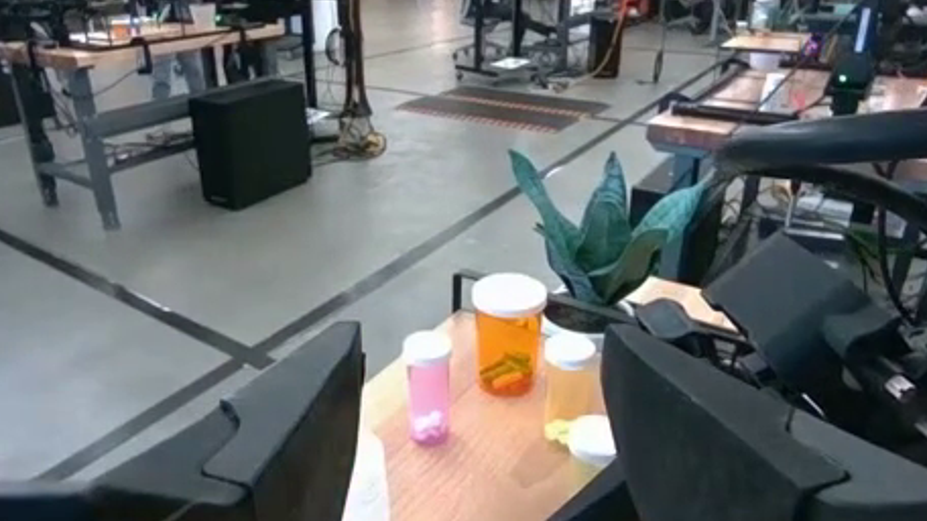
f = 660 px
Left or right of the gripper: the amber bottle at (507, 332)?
right
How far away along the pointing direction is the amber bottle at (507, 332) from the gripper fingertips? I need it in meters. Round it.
0.27
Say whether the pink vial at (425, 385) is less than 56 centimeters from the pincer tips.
Yes
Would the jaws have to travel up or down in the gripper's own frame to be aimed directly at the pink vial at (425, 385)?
down
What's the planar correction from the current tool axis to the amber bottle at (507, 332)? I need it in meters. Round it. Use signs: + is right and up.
[0.03, -0.14]
